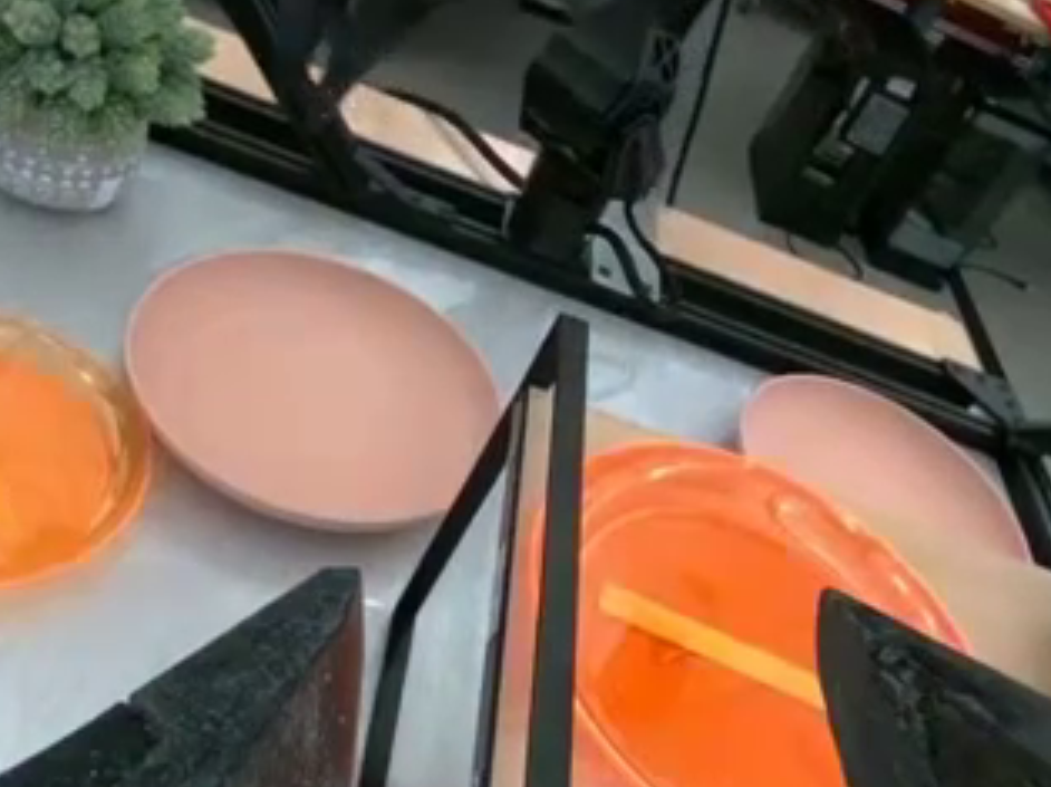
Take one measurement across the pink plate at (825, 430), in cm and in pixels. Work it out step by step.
True size ≈ 17.7 cm
Edge pixels: (754, 397), (1018, 529)
Size in pixels = sqrt((1018 - 754)^2 + (529 - 397)^2) = 295 px
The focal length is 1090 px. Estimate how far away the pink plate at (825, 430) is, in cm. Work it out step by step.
Distance from the camera = focal length * true size / size in pixels = 1090 * 17.7 / 295 = 65.4 cm
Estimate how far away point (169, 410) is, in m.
0.512
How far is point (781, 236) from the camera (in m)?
2.841
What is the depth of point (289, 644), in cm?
8.8
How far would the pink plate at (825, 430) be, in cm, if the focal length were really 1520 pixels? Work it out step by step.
Distance from the camera = focal length * true size / size in pixels = 1520 * 17.7 / 295 = 91.2 cm
